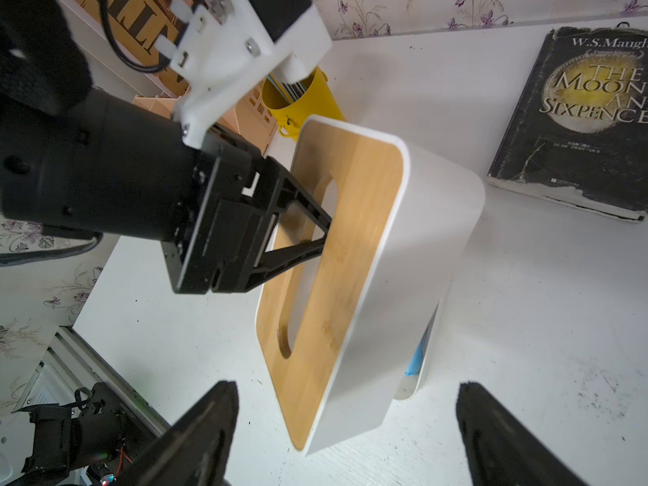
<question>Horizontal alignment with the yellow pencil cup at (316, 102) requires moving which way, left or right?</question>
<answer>Left.</answer>
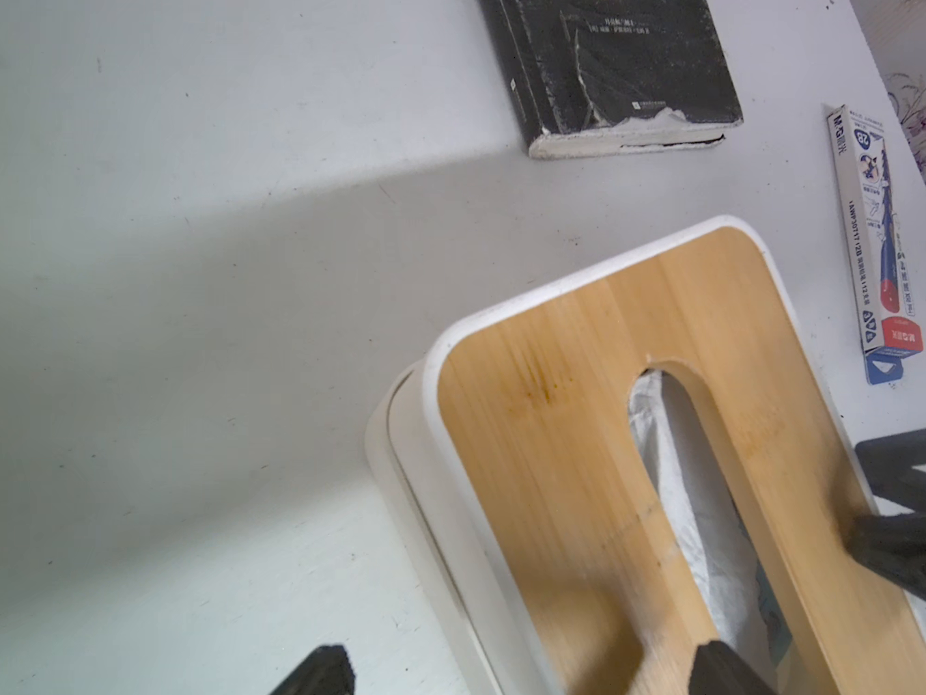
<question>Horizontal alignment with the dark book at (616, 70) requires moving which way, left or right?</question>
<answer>Right.</answer>
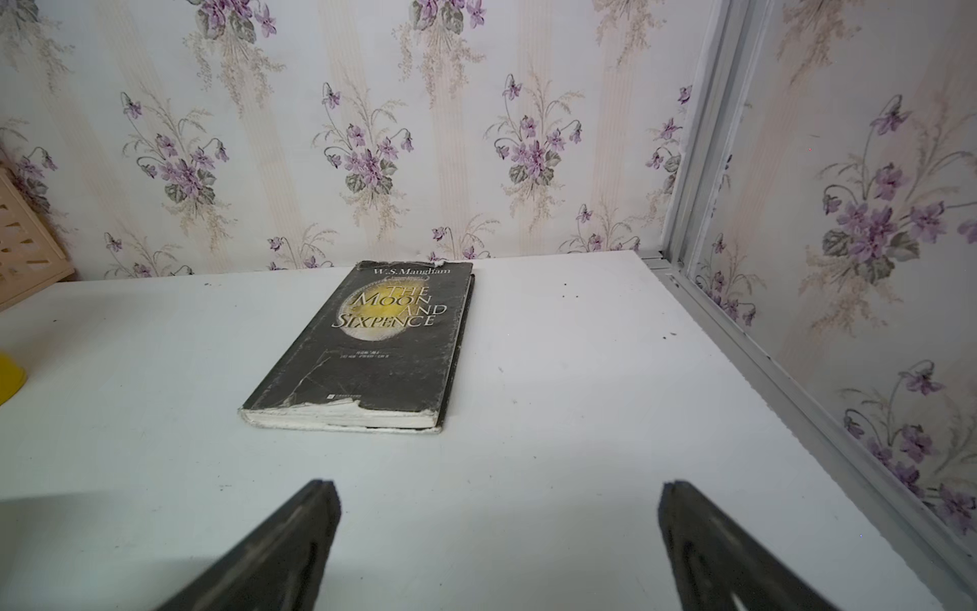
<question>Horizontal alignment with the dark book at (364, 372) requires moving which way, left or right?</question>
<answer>Left.</answer>
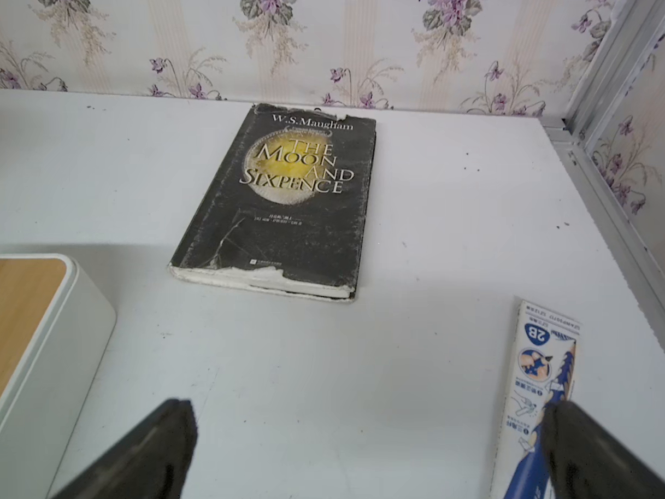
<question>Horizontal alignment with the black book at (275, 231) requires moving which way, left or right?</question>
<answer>Left.</answer>
